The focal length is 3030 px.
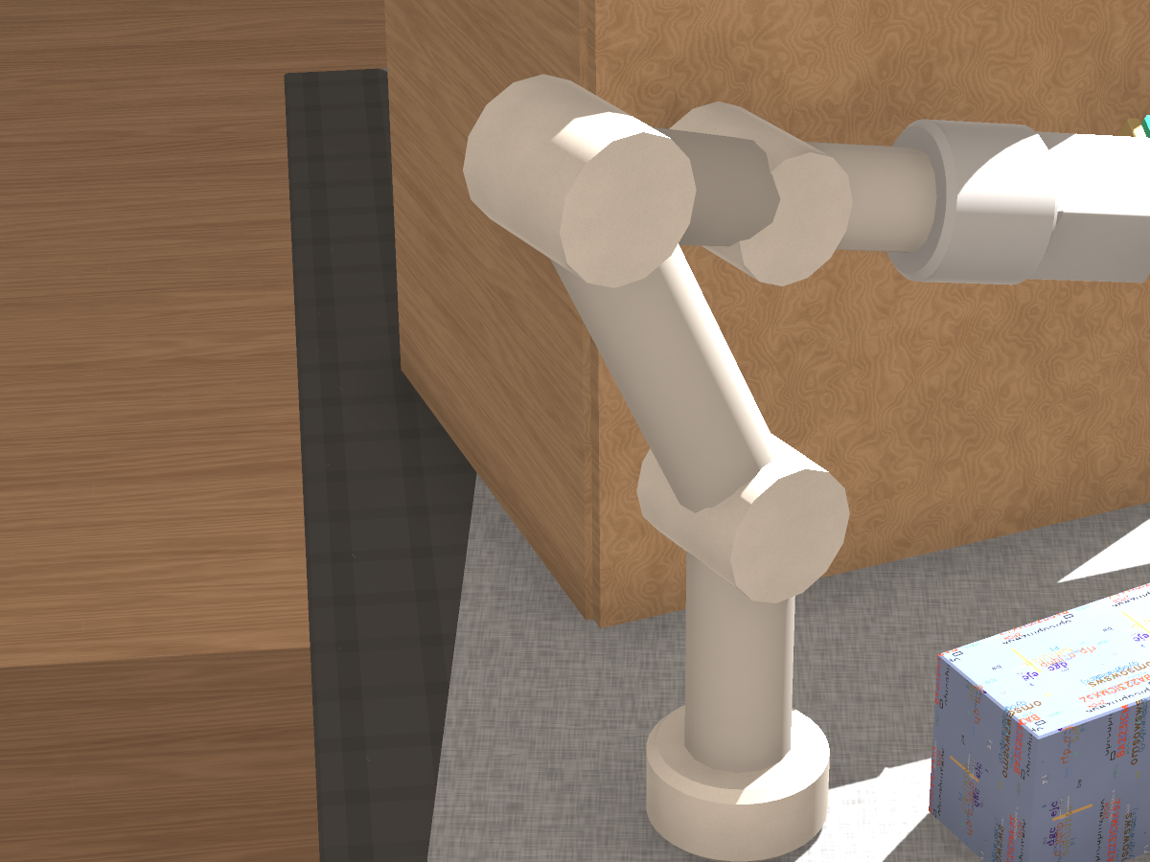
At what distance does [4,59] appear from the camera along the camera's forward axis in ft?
12.436

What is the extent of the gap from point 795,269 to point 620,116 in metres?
0.185

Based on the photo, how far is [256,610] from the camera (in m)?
2.685

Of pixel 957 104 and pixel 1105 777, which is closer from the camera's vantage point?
pixel 1105 777

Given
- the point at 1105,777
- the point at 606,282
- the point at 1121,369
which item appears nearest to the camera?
the point at 606,282

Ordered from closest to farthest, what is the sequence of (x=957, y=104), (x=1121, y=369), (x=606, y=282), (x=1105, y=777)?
(x=606, y=282) < (x=1105, y=777) < (x=957, y=104) < (x=1121, y=369)

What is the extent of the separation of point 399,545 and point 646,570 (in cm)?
12.9

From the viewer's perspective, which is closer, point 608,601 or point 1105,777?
point 1105,777

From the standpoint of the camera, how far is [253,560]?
9.047ft

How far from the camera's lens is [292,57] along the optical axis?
149.03 inches

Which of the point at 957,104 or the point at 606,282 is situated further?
the point at 957,104

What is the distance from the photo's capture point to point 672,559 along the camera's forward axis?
1.303 meters

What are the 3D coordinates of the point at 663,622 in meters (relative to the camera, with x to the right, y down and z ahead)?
(0.038, 0.083, 1.309)

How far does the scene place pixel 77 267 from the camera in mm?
3281

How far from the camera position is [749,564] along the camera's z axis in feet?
3.581

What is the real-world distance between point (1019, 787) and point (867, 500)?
232 millimetres

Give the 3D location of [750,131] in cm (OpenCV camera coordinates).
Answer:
(6.7, -11.4, 115.6)

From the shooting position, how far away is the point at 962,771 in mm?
1157

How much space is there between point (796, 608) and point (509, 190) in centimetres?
37.5

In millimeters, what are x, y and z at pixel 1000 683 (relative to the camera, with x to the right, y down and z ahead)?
(160, 95, 1133)

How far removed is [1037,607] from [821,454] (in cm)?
11.6

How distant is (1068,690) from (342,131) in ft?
2.502

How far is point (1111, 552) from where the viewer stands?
1.354 meters
